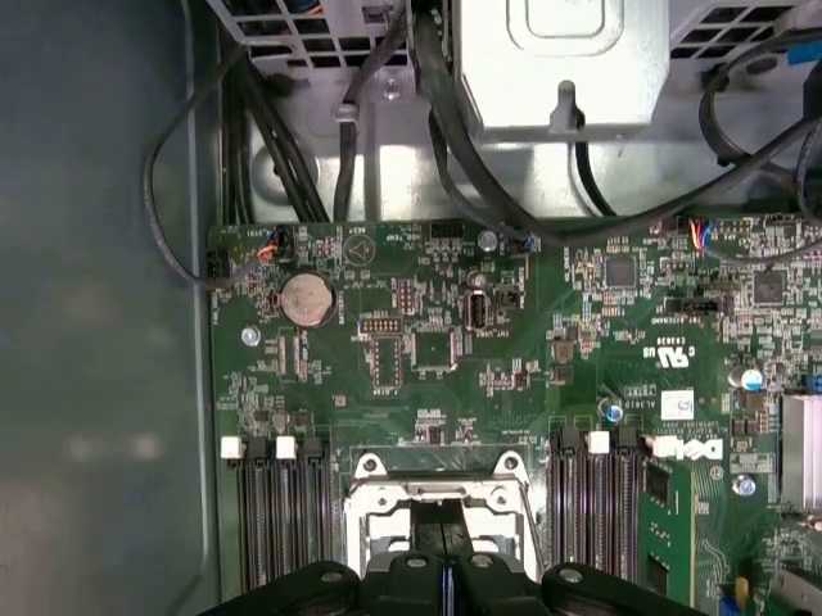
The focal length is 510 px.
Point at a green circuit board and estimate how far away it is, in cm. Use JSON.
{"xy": [438, 347], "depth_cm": 20.2}
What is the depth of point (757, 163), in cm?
17.9
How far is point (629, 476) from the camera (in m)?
0.196
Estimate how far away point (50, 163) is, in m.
0.118
